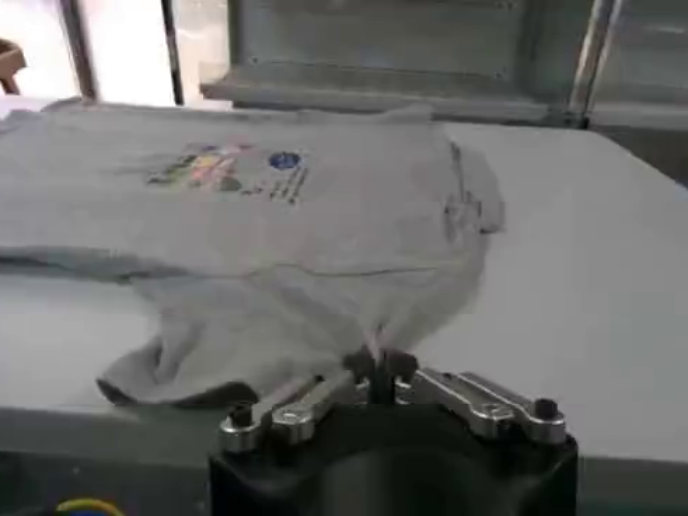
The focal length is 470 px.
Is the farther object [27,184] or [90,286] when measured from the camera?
[27,184]

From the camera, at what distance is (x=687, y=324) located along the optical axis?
25.8 cm

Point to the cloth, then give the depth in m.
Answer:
(334, 316), 0.246 m

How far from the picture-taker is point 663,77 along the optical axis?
142.1cm

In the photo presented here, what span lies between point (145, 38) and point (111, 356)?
187.0 centimetres

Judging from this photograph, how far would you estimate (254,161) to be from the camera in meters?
0.49

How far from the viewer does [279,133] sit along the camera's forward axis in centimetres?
59.0

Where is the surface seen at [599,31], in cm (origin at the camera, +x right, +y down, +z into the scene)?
(55.1, -48.8, 97.5)

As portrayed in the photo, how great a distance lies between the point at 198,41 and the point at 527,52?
1.15 meters

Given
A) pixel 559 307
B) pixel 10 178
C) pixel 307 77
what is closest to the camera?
pixel 559 307

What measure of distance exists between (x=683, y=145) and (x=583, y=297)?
160.0 centimetres

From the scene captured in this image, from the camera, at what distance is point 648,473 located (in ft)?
0.60

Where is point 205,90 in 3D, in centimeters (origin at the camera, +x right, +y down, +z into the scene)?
(-36.3, -43.9, 124.2)

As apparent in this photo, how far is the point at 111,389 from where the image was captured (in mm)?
206

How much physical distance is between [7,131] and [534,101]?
1.12 m

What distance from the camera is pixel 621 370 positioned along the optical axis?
22.5 centimetres

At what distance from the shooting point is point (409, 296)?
0.894 ft

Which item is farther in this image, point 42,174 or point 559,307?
point 42,174
